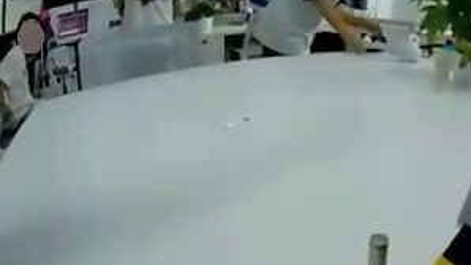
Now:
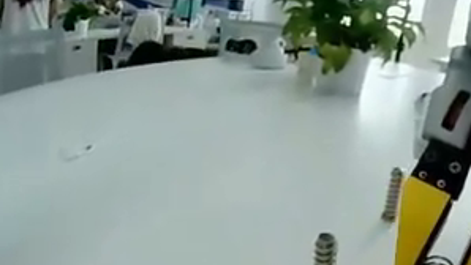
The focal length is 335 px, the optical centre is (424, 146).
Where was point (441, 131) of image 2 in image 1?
moved
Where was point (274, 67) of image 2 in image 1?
[408, 61]
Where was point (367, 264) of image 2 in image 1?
out of view
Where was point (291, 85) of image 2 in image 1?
[428, 78]
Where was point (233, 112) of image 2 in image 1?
[379, 98]
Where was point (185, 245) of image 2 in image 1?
[351, 195]
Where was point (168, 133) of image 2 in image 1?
[321, 111]
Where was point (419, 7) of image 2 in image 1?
out of view
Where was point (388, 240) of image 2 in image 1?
out of view
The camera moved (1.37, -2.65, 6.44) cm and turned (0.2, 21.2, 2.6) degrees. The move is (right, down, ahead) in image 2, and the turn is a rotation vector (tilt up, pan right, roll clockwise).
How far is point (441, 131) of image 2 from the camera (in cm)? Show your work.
Same point in image 1: it moved, so can't triangulate
Depth by eye ≈ 15.6 cm
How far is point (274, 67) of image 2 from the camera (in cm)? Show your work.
Same point in image 1: (408, 61)
Lens distortion: too large to triangulate
Depth by eye ≈ 110.5 cm
